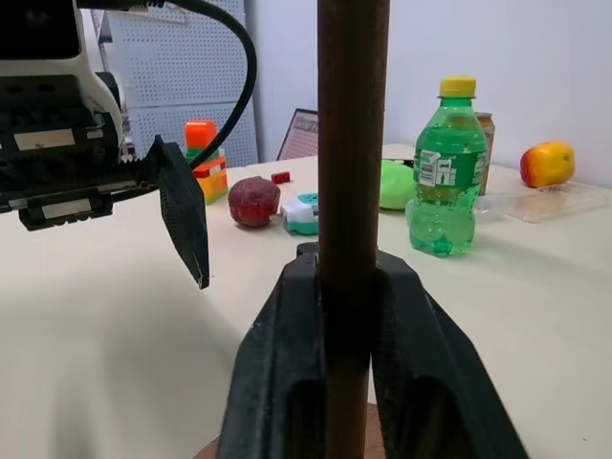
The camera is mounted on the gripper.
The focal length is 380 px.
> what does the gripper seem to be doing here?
holding a brown pole upright
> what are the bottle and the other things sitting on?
a white tabletop
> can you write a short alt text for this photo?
a robot gripper around a brown pole, with a green bottle, fruit and colorful blocks on a table behind it.
> Which sits in front relative to the camera, the spot at column 107, row 376 or the spot at column 352, row 144?
The spot at column 352, row 144.
